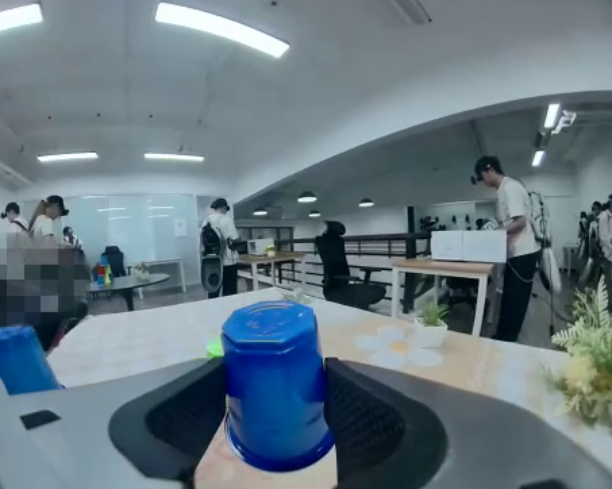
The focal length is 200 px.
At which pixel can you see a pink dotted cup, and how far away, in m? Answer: I can't tell, because I don't see any pink dotted cup.
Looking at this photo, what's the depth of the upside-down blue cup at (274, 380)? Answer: 0.08 m.
